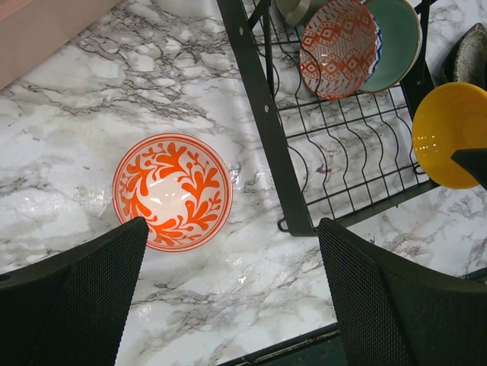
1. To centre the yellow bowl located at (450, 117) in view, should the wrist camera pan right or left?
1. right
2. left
1. right
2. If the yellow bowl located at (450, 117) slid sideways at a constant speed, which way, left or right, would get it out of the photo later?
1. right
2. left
2. left
